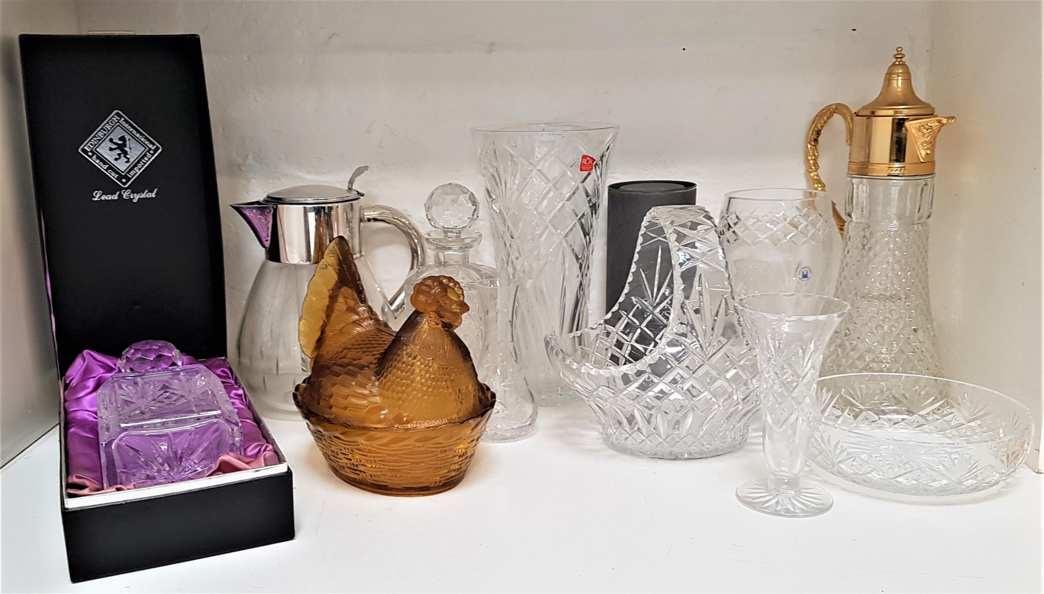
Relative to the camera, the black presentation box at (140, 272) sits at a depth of 118.1 centimeters.
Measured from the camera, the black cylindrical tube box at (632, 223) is 121.3 centimeters away.
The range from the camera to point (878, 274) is 119.7 centimeters.
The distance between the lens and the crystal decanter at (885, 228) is 119.5 centimeters.
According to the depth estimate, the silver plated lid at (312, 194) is 118.7 centimeters from the camera.
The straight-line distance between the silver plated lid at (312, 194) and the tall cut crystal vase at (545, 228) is 20.1 centimeters.
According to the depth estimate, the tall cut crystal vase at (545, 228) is 121.5 centimeters from the camera.
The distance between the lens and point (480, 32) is 127.7 centimeters.
